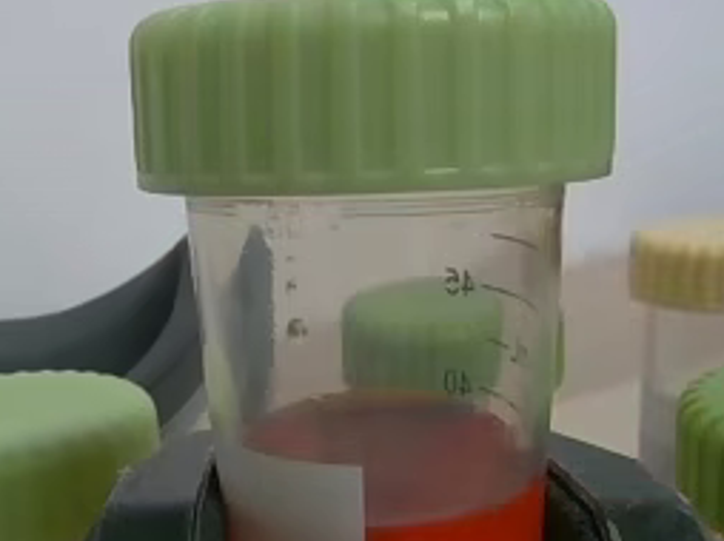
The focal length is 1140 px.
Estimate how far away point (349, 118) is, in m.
0.07
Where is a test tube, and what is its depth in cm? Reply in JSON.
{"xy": [374, 146], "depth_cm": 6.5}
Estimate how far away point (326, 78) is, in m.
0.06
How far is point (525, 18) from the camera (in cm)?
6.5
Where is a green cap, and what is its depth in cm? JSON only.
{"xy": [369, 89], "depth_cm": 6.4}
